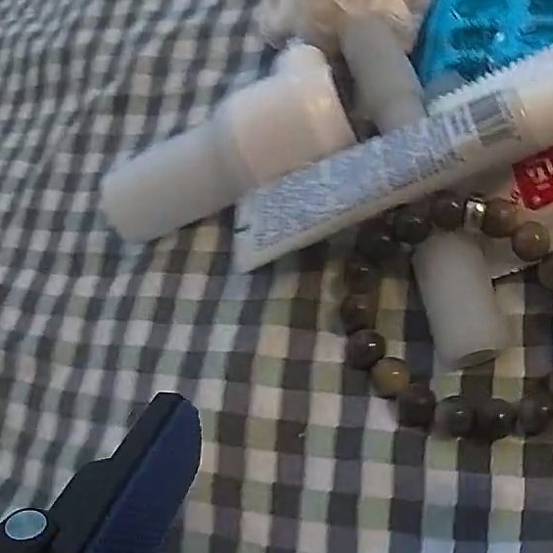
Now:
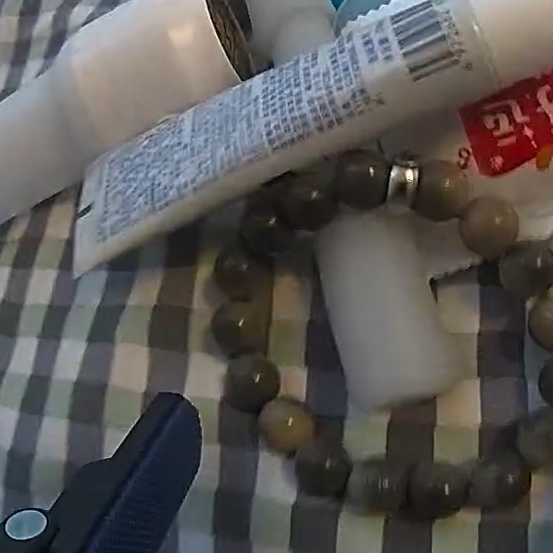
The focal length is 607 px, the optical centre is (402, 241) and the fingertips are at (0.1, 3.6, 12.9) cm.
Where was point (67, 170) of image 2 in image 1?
[220, 200]
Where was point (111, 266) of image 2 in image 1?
[256, 271]
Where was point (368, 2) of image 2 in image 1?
[446, 86]
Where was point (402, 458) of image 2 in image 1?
[471, 400]
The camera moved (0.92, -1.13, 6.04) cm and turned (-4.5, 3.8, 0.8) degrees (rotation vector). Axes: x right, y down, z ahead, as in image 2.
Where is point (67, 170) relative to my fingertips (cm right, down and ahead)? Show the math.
Match in image 1: (220, 200)
Lens distortion: too large to triangulate
Depth by eye ≈ 14.1 cm
Right of the camera ≈ -8.8 cm
Down from the camera ≈ -1.9 cm
Offset = (right, down, depth) − fingertips = (-8.8, -1.9, 14.1) − (0.1, 3.6, 12.9) = (-8.9, -5.5, 1.2) cm
Between the fingers? no
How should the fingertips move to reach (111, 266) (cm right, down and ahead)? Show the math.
Match in image 1: (256, 271)
Lens distortion: too large to triangulate
Depth by eye ≈ 14.3 cm
Right of the camera ≈ -7.5 cm
Down from the camera ≈ 0.6 cm
Offset = (right, down, depth) − fingertips = (-7.5, 0.6, 14.3) − (0.1, 3.6, 12.9) = (-7.6, -3.0, 1.4) cm
Between the fingers? no
